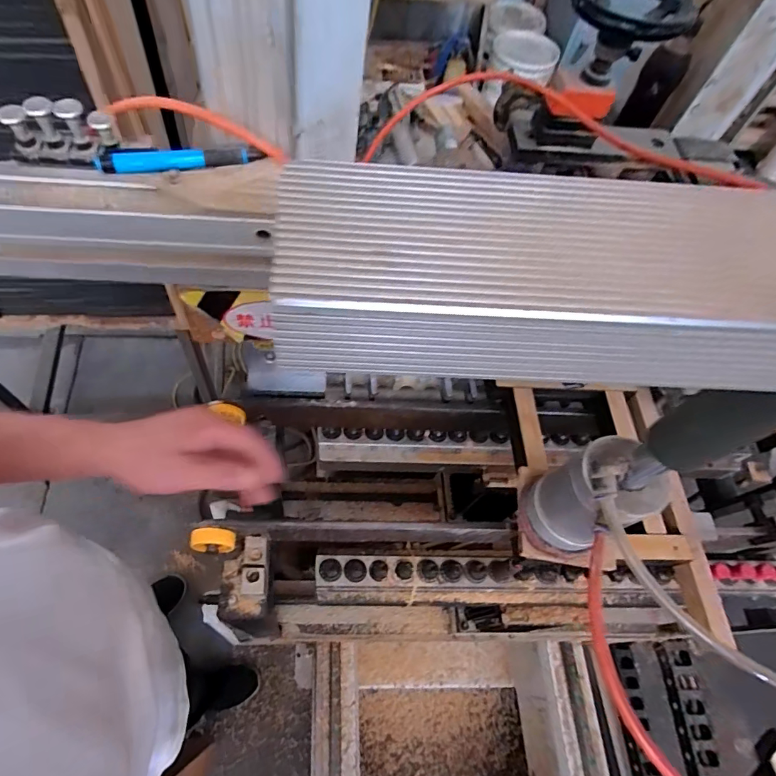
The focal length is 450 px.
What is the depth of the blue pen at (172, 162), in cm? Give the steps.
Edge pixels: (100, 161), (265, 157)
Actual size across the line of sight ≈ 12.6 cm
Size in the image = sqrt((265 - 100)^2 + (161 - 157)^2) = 165 px
Distance = focal length * actual size / size in the image = 450 * 12.6 / 165 = 34.4 cm
